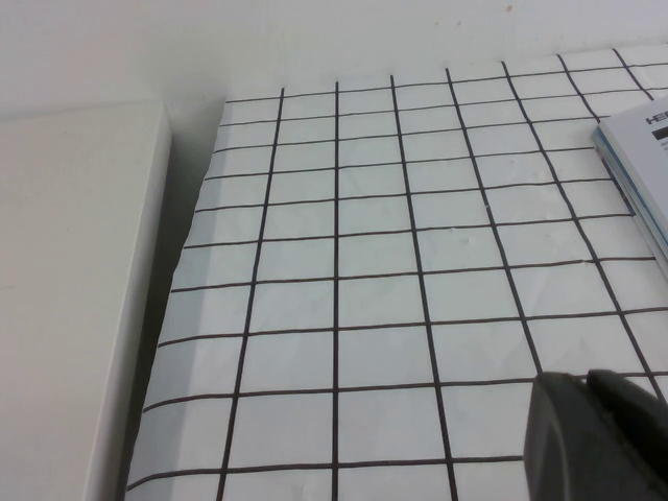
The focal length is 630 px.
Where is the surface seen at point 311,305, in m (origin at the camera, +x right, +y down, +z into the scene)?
(-0.011, 0.027, 0.370)

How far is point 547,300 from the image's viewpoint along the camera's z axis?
354 mm

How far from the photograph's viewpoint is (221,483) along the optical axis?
11.44 inches

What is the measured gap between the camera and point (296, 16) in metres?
0.53

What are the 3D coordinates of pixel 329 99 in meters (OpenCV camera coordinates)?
(-0.001, -0.141, 0.558)

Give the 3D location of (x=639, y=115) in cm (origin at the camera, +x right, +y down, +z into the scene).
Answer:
(22.0, -10.2, 45.2)

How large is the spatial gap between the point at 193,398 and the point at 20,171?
288mm

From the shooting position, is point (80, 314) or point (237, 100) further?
point (237, 100)

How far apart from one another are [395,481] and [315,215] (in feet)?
0.67

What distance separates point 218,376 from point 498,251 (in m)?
0.18

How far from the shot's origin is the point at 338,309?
1.200 ft

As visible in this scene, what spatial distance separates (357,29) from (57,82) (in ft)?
0.86

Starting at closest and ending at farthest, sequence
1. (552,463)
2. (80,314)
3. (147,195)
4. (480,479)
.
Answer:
(552,463) < (480,479) < (80,314) < (147,195)

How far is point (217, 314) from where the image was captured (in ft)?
1.22

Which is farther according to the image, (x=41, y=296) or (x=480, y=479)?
(x=41, y=296)

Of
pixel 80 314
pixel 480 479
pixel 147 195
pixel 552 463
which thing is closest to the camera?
pixel 552 463

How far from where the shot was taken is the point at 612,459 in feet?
0.26

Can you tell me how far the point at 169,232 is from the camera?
2.104ft

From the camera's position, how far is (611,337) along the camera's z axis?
33.0 cm

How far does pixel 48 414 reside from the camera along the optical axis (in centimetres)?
32.4

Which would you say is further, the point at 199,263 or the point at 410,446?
the point at 199,263

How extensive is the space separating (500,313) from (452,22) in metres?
0.30

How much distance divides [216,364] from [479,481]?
0.487ft
